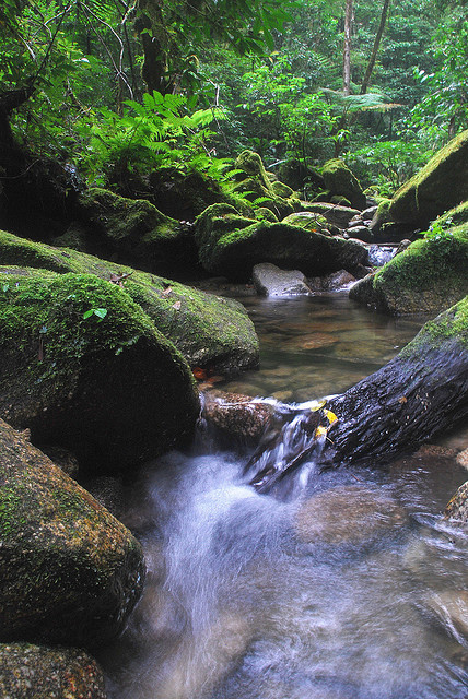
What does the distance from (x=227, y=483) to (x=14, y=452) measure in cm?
161

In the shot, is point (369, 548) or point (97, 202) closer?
point (369, 548)

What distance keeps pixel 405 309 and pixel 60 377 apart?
230 inches

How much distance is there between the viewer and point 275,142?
1758 centimetres

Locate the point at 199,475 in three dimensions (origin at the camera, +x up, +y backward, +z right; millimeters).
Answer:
(-928, -2994, -253)

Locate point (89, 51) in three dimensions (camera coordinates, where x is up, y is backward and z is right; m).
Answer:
(8.34, -11.40, -4.05)

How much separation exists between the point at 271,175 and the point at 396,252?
829 centimetres

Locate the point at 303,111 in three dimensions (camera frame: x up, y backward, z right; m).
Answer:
(9.85, -16.88, 2.88)

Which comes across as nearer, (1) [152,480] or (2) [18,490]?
(2) [18,490]

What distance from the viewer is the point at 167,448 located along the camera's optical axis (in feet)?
9.92

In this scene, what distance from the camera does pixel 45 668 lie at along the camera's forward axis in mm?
1343

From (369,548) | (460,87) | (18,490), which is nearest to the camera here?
(18,490)

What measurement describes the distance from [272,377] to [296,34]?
29607 mm

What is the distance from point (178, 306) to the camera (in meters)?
4.16

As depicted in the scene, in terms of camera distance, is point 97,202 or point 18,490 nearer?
point 18,490

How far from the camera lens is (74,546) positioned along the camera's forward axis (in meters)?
1.57

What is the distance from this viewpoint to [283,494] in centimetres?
279

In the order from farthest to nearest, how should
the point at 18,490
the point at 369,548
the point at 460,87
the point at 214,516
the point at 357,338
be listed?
1. the point at 460,87
2. the point at 357,338
3. the point at 214,516
4. the point at 369,548
5. the point at 18,490

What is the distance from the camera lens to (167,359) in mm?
2588

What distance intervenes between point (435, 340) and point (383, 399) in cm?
67

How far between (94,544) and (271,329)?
478cm

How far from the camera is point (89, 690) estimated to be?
1.42m

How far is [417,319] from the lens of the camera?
6383 millimetres
